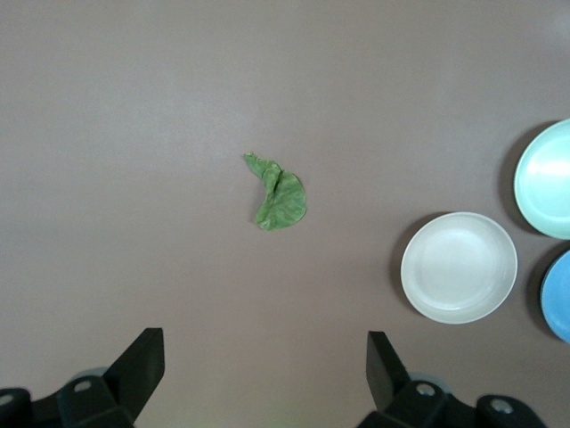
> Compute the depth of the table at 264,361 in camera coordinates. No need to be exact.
Approximately 66 cm.
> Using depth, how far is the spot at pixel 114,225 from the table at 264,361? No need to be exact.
Somewhere around 38 cm.
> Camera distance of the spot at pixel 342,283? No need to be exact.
Depth: 63 cm.
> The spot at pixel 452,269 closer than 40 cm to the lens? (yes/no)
No
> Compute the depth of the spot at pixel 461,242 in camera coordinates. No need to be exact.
It's 60 cm away.
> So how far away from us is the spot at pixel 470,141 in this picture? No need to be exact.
58 cm or so.
